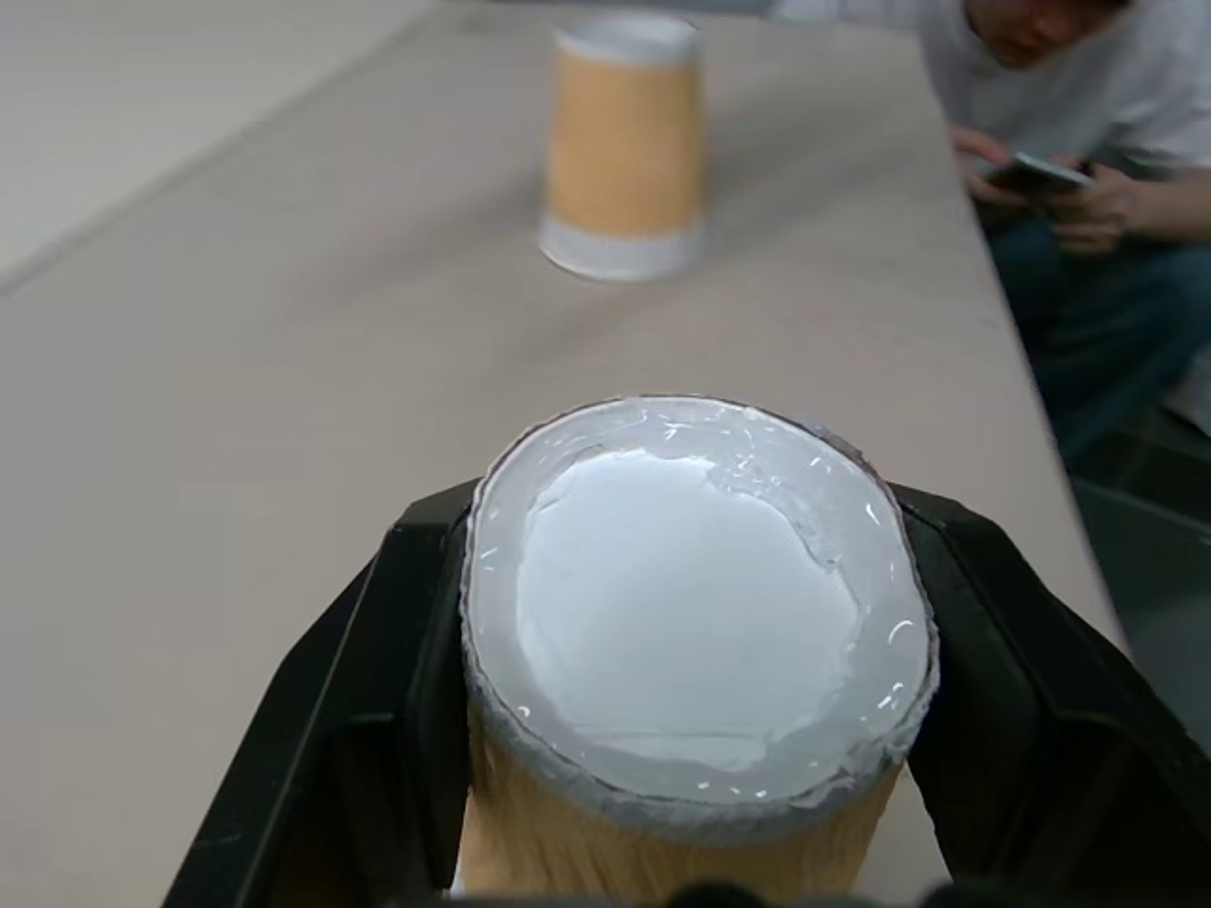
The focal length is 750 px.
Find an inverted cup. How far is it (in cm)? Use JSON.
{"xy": [623, 146], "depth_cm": 27.1}
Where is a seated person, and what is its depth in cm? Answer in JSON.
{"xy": [1071, 114], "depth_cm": 90.5}
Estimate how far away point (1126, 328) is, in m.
0.880
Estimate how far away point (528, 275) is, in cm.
29.9
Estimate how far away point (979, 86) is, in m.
0.920
